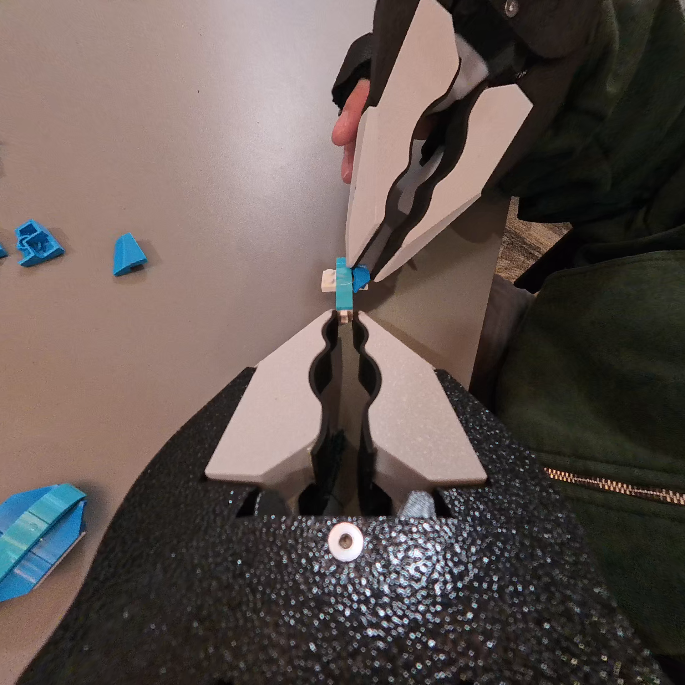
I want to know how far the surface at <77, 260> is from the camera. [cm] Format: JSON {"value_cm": 13.2}
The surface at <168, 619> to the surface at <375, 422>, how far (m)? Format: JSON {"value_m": 0.052}
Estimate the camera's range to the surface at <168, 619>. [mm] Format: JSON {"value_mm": 41}
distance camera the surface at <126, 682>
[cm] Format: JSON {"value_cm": 3.6}
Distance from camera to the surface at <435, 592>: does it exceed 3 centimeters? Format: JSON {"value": true}
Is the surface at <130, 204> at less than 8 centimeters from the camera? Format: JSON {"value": false}
